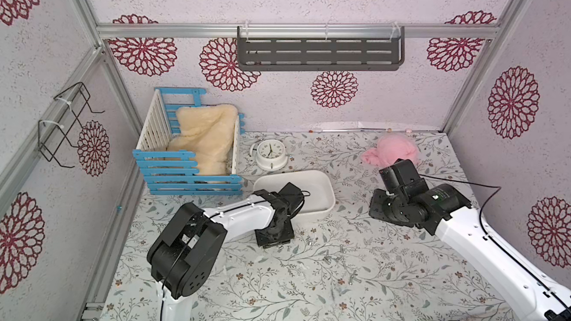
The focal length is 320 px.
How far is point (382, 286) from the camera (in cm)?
86.9
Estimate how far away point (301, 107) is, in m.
1.209
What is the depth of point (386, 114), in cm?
124.7
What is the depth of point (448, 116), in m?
1.217
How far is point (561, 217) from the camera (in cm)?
77.8
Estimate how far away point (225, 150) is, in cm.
106.3
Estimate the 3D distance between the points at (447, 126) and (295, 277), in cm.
83.2
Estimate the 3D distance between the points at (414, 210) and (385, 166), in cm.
11.2
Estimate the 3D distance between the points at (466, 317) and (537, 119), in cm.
55.3
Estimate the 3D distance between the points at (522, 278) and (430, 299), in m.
0.463
